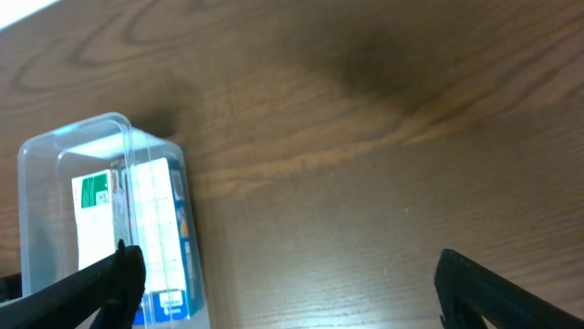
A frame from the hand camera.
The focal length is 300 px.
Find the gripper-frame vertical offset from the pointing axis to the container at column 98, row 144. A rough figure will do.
down 33 millimeters

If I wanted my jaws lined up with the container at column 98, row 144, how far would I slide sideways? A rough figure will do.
left 191 millimeters

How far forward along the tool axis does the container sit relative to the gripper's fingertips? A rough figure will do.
about 200 millimeters

